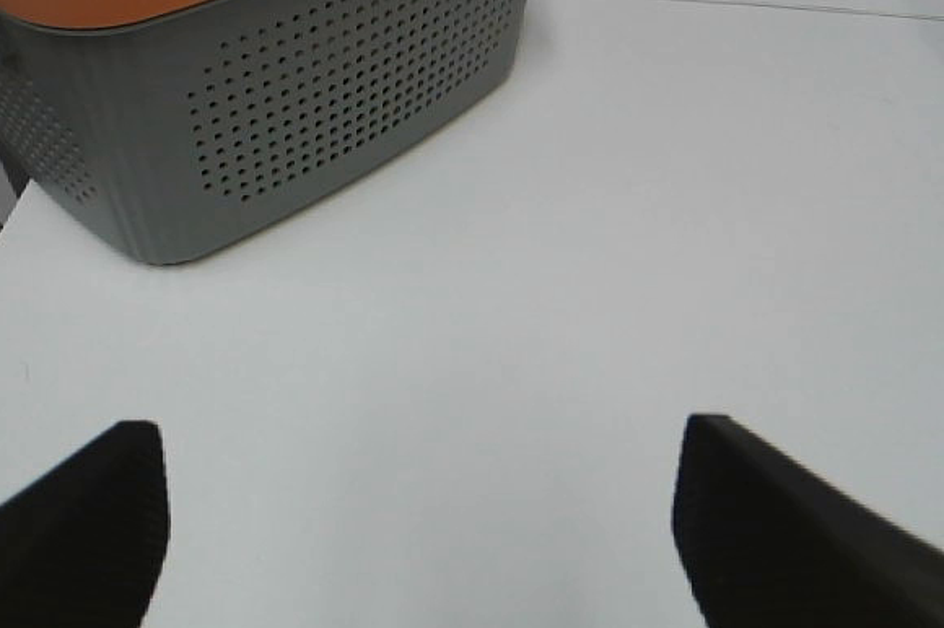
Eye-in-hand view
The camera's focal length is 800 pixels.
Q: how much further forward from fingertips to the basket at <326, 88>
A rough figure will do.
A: Approx. 14 inches.
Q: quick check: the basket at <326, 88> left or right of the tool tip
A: The answer is left.
